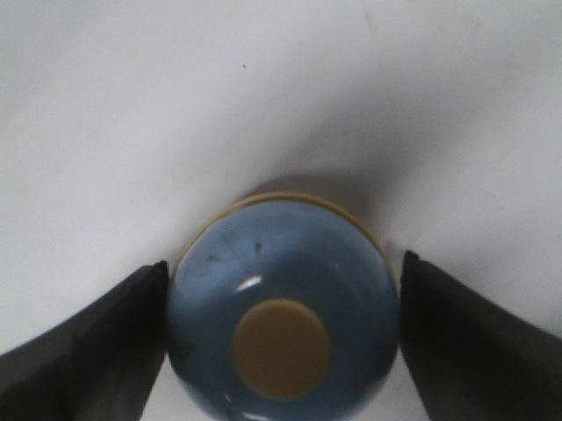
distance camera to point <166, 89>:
14.7 centimetres.
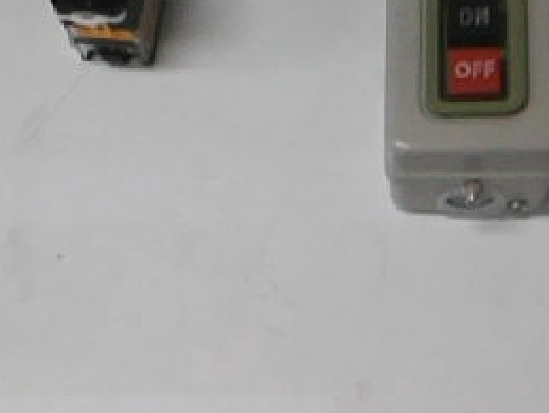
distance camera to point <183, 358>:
36.5 centimetres.
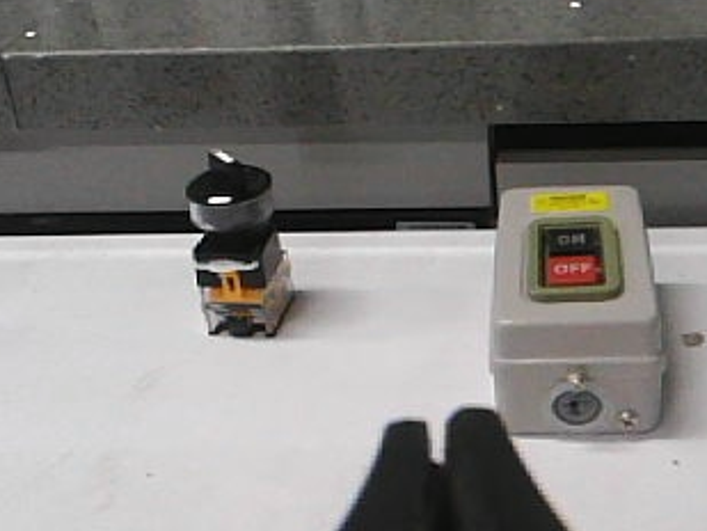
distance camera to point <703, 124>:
49.4 centimetres.
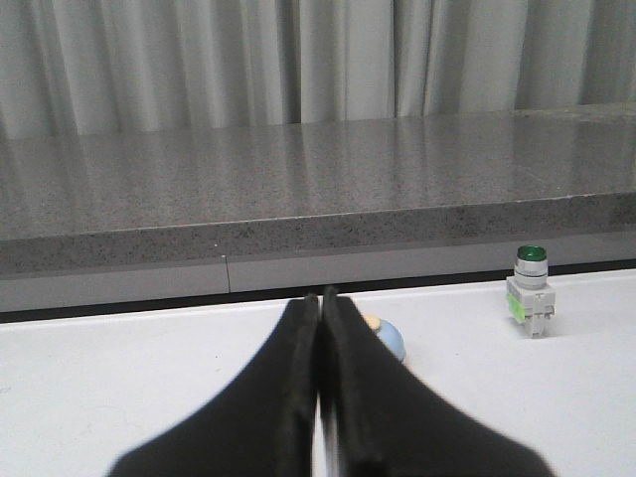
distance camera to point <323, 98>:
111.1 centimetres.
